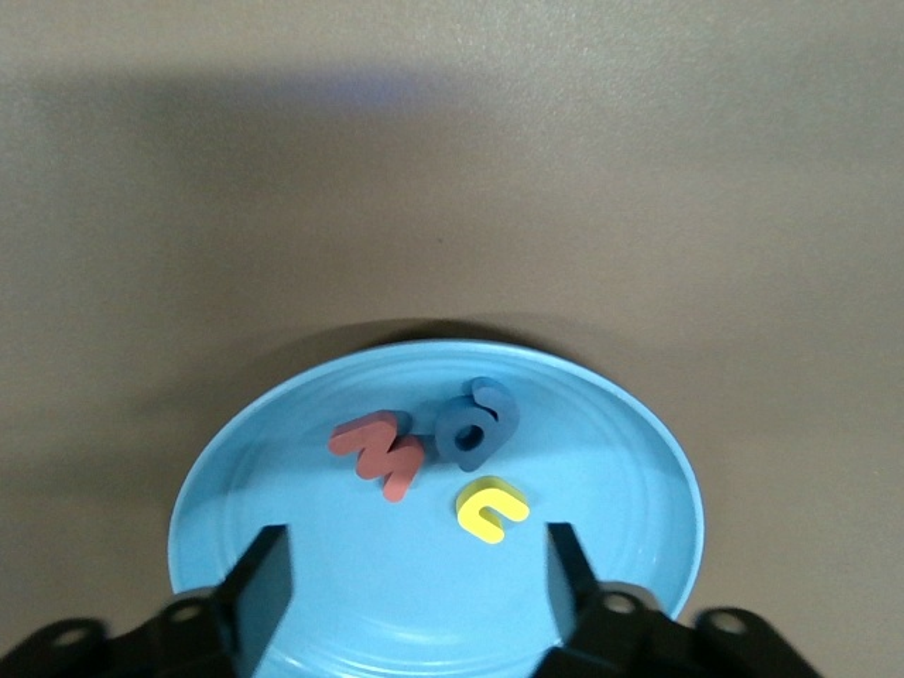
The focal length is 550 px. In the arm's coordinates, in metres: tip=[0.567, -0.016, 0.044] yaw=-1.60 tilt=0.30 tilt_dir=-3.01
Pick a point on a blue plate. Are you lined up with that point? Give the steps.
Blue plate: pixel (403, 593)
Where the gripper would land: (419, 461)
Offset right in the picture ~ -0.009 m
Offset up in the picture ~ -0.072 m
Picture right, in the arm's axes = (cos(yaw), sin(yaw)) = (cos(-1.60), sin(-1.60)) = (-0.029, -1.000)
Picture up, in the arm's axes = (-sin(yaw), cos(yaw)) = (1.000, -0.029)
Move = offset right * picture right + offset up * picture up = -0.009 * (-0.029, -1.000) + (-0.072) * (1.000, -0.029) = (-0.072, 0.011) m
Target = tip + move = (0.567, -0.016) + (-0.072, 0.011) = (0.495, -0.005) m
Length of the move = sqrt((-0.072)**2 + 0.011**2) = 0.073 m
Lined up (within 0.02 m)? 0.073 >= 0.02, so no
